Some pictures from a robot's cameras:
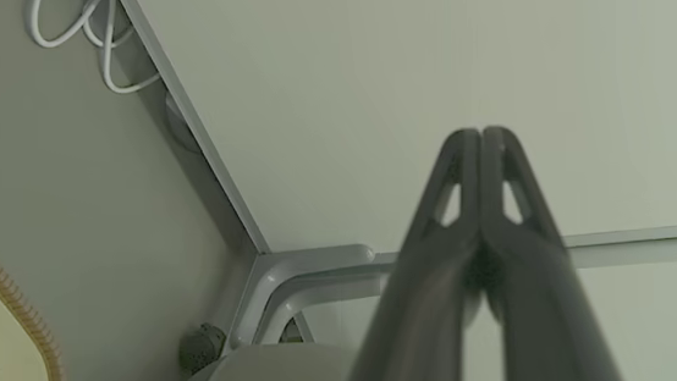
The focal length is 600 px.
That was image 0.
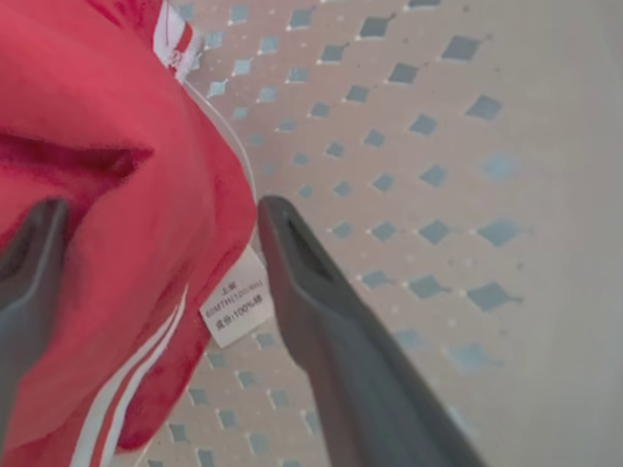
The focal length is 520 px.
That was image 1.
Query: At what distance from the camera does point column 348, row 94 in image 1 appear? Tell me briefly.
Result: Approximately 4.8 inches.
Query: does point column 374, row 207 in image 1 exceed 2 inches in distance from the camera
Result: Yes
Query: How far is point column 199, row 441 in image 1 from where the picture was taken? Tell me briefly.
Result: Depth: 5.4 inches.
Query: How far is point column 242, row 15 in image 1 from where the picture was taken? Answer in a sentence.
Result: The depth is 5.0 inches.
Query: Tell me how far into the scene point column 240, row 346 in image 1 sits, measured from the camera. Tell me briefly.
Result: Maybe 5.7 inches.
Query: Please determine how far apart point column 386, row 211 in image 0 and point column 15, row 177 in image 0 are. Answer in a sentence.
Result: I get 17.6 inches.
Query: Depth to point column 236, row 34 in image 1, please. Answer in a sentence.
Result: That's 5.2 inches.
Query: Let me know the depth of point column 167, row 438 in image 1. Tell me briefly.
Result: 5.7 inches or so.
